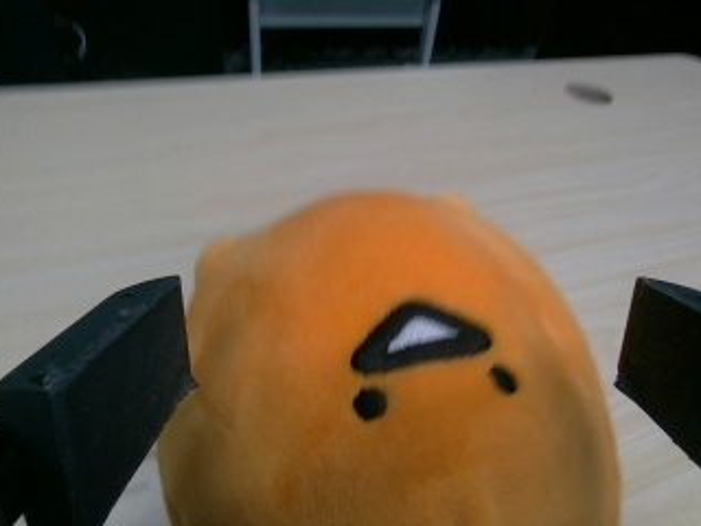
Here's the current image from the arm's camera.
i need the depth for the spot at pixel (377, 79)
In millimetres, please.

Approx. 463 mm.

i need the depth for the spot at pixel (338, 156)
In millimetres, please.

Approx. 351 mm.

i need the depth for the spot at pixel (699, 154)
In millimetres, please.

Approx. 398 mm.

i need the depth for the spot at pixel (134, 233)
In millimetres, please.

Approx. 275 mm.

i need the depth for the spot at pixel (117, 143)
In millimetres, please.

Approx. 343 mm.

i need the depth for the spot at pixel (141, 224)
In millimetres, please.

Approx. 280 mm.

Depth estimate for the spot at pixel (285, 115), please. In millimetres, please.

Approx. 395 mm.

